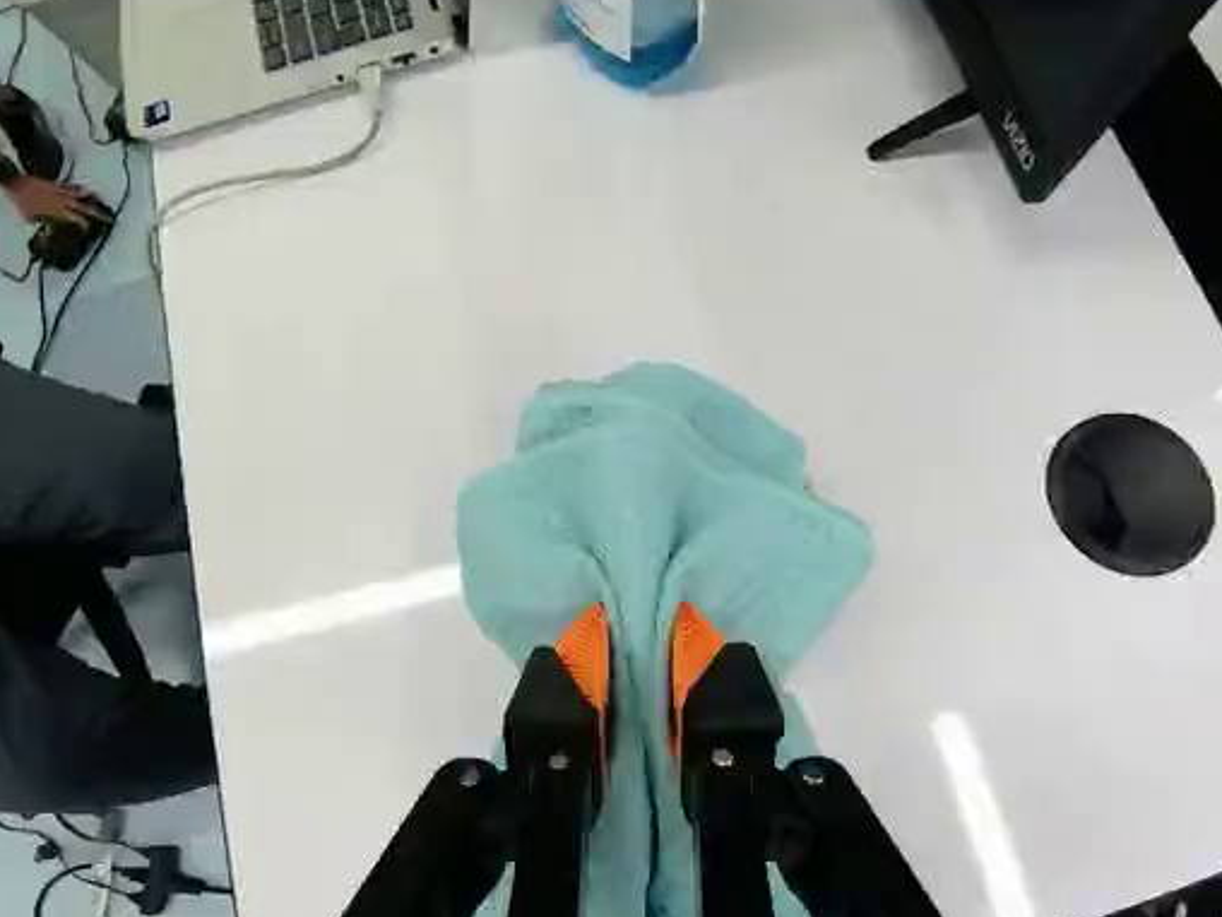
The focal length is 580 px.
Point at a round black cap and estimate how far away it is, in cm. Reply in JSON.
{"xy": [1131, 494], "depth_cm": 30.1}
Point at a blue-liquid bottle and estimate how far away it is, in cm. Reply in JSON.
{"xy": [629, 1], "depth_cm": 31.2}
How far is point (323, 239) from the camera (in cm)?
34.8
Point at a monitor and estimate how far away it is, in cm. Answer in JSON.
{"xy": [1069, 22], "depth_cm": 24.4}
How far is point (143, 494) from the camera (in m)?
0.56
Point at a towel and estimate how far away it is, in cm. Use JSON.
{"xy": [669, 494], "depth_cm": 18.6}
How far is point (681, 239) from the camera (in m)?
0.34
